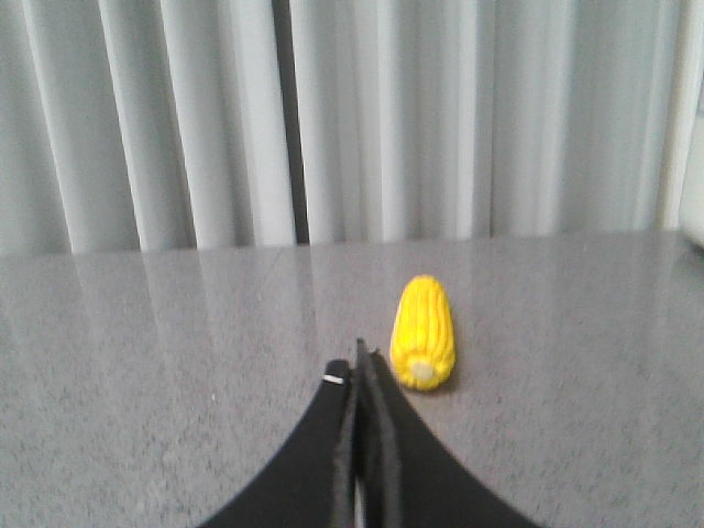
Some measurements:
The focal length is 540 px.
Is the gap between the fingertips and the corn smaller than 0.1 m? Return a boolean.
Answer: False
